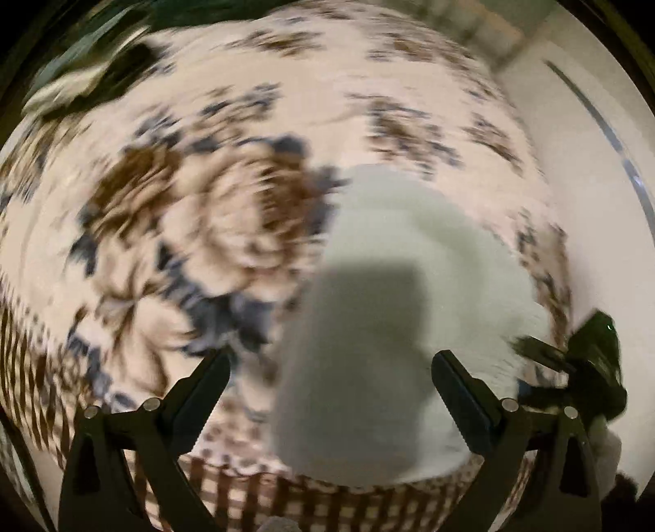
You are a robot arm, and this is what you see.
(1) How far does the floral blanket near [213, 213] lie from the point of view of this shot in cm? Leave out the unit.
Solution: 23.1
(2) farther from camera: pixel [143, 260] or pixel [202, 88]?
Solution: pixel [202, 88]
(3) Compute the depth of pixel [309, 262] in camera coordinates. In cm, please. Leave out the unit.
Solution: 24.6
